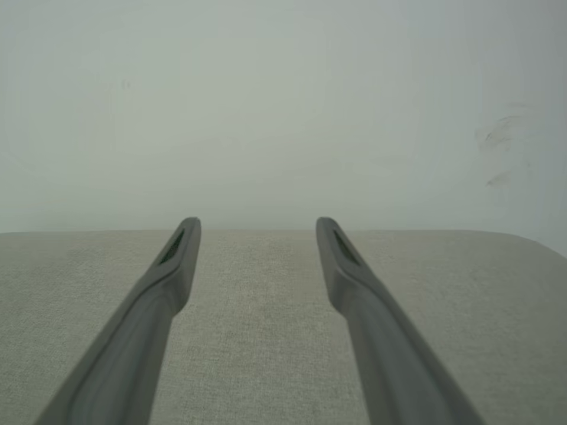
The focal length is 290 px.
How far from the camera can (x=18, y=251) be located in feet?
1.408

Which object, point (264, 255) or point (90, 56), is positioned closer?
point (264, 255)

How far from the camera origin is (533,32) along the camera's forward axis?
510 mm

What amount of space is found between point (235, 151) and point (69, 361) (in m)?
0.473

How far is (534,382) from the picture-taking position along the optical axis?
9.04 inches

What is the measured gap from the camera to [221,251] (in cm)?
40.8

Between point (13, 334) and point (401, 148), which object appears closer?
point (13, 334)

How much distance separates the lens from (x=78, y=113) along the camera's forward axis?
0.600m

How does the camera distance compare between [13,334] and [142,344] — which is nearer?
[142,344]

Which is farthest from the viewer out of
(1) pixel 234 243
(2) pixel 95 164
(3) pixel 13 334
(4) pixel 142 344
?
(2) pixel 95 164

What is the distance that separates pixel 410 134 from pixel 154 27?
54.1cm

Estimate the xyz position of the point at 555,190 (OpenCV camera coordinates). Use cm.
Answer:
(55.0, -4.4, 61.4)

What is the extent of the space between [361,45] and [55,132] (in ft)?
2.279

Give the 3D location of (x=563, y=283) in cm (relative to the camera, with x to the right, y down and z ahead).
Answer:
(31.7, 8.1, 34.4)

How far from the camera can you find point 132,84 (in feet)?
1.874

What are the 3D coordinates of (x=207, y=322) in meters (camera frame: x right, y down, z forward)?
(-0.075, 0.109, 0.279)

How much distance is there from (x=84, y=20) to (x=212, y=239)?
52.6 centimetres

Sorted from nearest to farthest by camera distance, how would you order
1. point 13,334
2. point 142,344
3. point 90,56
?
point 142,344 < point 13,334 < point 90,56

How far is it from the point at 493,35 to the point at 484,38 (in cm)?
1.6

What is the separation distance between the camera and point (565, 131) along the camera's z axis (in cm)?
57.1

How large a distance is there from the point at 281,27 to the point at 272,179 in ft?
0.950

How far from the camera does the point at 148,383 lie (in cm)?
6.2

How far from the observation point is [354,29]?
520mm
